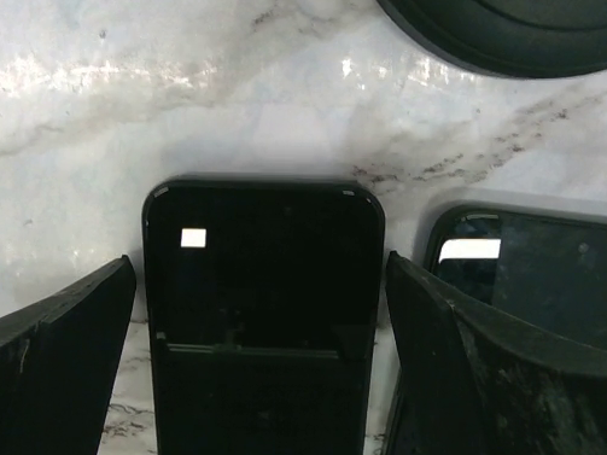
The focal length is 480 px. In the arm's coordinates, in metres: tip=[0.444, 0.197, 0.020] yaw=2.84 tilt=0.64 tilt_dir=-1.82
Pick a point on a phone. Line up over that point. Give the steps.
Phone: pixel (264, 243)
Going straight down, the gripper lands at: (259, 270)
Error right in the image ≈ 0.002 m
Error up in the image ≈ 0.010 m
Image right, in the arm's axes = (cos(yaw), sin(yaw)) = (cos(2.84), sin(2.84)) = (-0.955, 0.297)
Image up, in the arm's axes = (-sin(yaw), cos(yaw)) = (-0.297, -0.955)
Move = error right × image right + error up × image up = 0.002 × (-0.955, 0.297) + 0.010 × (-0.297, -0.955) = (-0.005, -0.009) m
Target = tip + move = (0.444, 0.197) + (-0.005, -0.009) = (0.439, 0.188) m
Length of the move = √((-0.005)² + (-0.009)²) = 0.010 m
Already lined up (within 0.02 m)? 0.010 < 0.02, so yes
